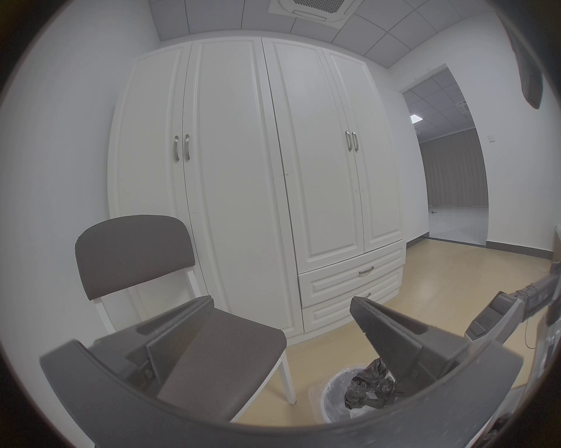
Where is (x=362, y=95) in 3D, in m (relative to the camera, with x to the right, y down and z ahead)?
(0.510, -0.802, 0.687)

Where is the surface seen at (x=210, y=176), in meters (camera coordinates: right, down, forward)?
(-0.271, -0.185, 0.542)

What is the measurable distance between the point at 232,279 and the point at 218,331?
250 mm

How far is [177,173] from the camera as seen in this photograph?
0.507 metres

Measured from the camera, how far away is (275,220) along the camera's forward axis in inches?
24.44

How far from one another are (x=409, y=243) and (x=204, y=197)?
2.328 m

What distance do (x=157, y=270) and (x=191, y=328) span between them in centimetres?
47.9

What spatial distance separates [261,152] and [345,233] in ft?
1.774

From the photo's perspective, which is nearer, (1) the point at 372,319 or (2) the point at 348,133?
(1) the point at 372,319

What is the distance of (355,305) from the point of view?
0.084 meters

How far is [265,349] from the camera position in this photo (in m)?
0.290

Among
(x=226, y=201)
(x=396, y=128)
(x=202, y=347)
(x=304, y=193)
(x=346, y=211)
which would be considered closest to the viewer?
(x=202, y=347)

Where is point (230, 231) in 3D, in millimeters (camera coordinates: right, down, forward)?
(-195, 27, 578)

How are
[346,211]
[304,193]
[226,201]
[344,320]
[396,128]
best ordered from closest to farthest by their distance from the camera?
[226,201] → [304,193] → [346,211] → [344,320] → [396,128]

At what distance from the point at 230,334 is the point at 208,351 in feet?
0.255

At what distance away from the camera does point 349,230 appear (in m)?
0.718

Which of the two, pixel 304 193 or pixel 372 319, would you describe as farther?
pixel 304 193

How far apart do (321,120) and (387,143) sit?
0.493 meters

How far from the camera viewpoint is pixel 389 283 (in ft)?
2.742

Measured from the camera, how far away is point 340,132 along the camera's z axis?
66.7cm

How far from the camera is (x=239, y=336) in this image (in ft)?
1.113

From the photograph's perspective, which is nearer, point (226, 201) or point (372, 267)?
point (226, 201)

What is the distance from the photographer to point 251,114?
0.557 m
